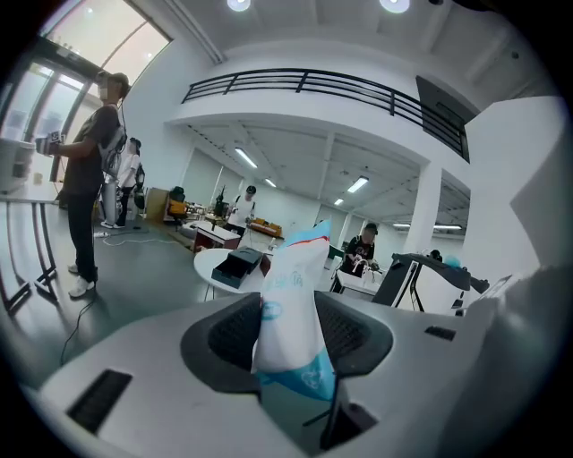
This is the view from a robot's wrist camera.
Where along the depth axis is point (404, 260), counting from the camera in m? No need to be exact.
1.0 m

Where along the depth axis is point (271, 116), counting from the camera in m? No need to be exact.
1.8 m

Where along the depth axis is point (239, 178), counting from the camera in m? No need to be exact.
5.8 m

